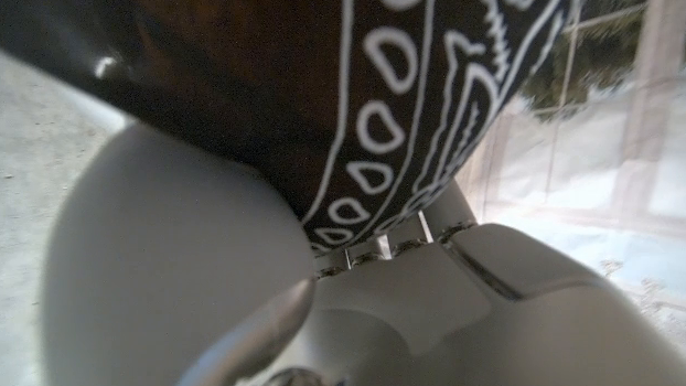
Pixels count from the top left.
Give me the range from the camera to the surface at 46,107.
Approx. 44.2 cm

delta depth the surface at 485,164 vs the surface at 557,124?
Approx. 8.9 cm

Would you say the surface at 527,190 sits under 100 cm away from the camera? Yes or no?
Yes

